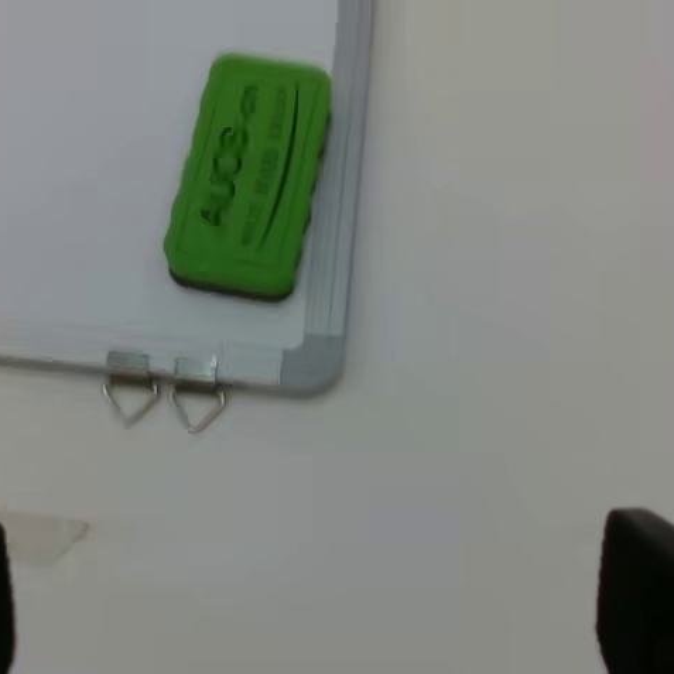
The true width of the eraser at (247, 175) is 6 centimeters.
